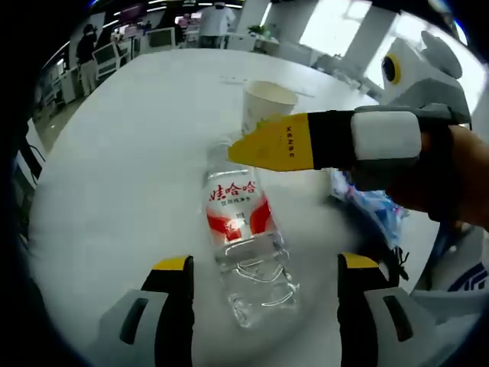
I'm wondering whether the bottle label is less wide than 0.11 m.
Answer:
Yes
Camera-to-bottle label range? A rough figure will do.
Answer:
0.11 m
